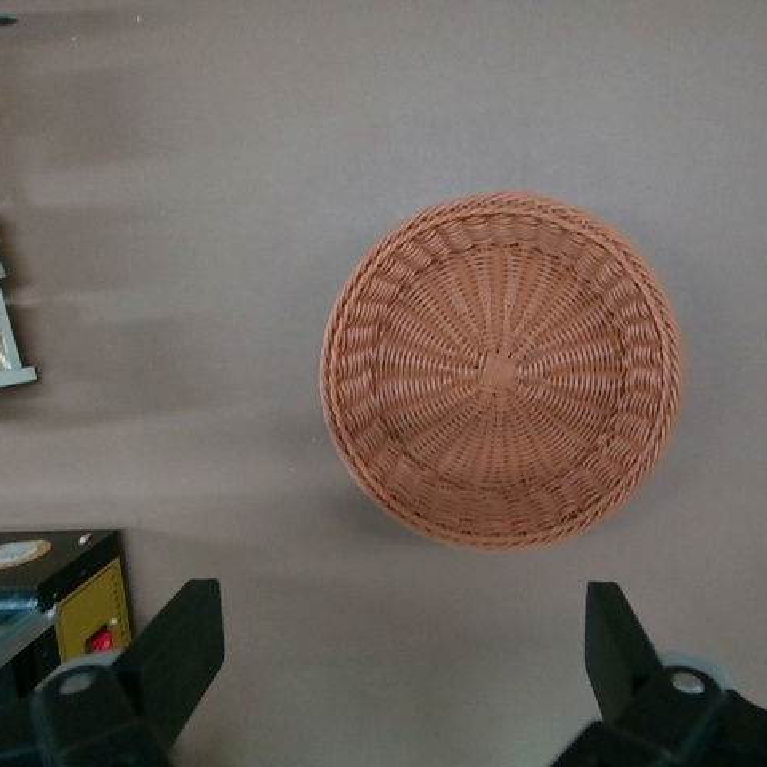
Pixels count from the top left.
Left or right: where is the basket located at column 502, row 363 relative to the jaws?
Right.
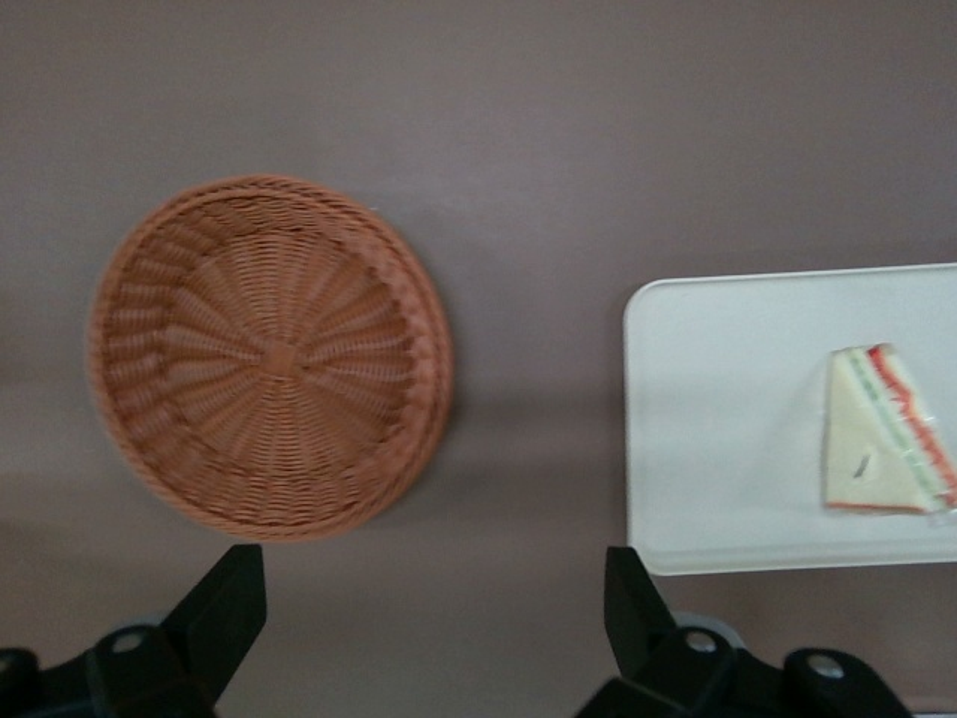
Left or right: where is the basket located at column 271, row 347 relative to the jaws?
Left.
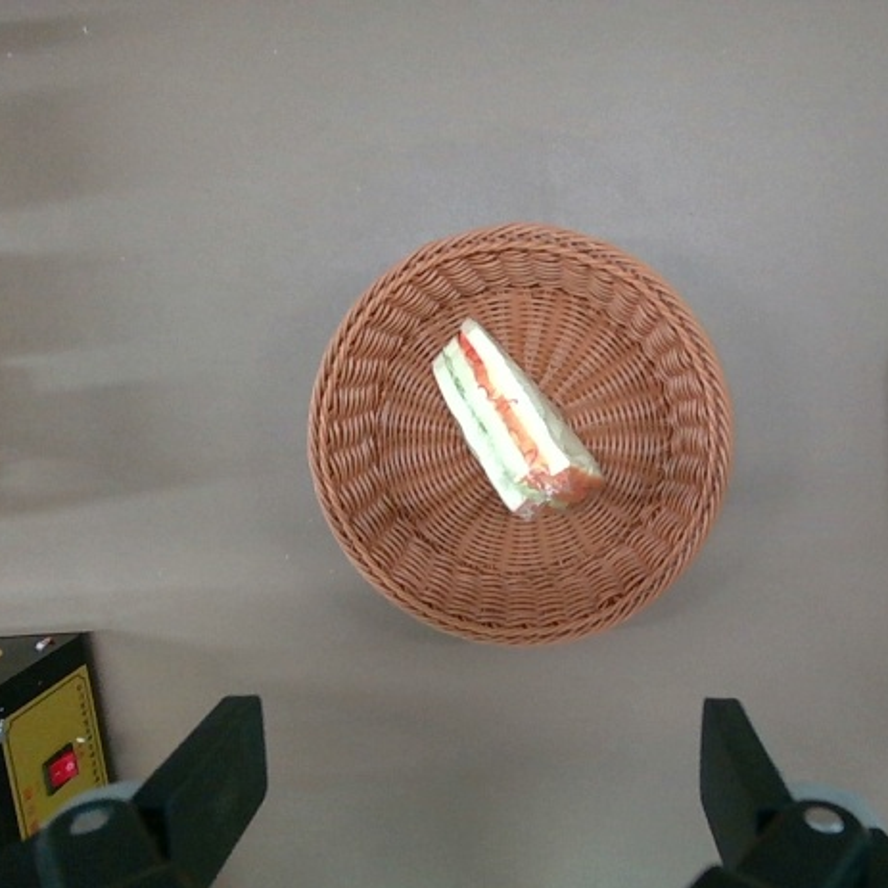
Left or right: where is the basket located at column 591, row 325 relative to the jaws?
Right.
